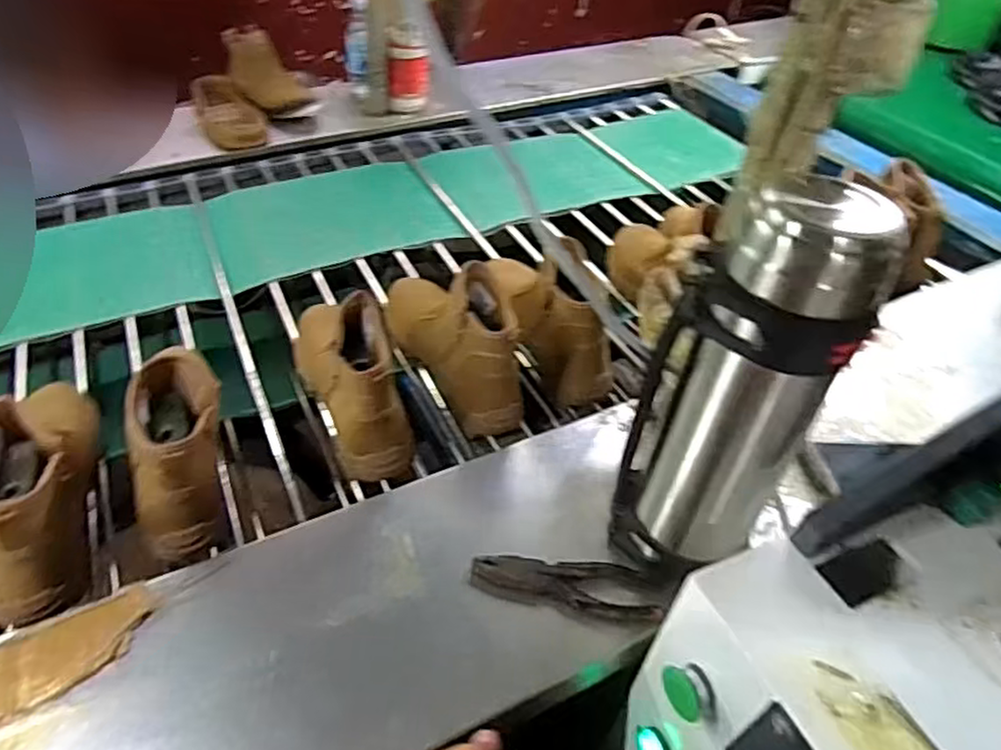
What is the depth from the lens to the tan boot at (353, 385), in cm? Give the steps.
Edge pixels: (329, 304), (380, 482)
True span across the view ≈ 22.5 cm
Span in the image = √((380 - 329)² + (482 - 304)²) = 185 px
Focal length ≈ 690 px
Distance from the camera = focal length · true span / span in the image = 690 · 22.5 / 185 = 83.9 cm
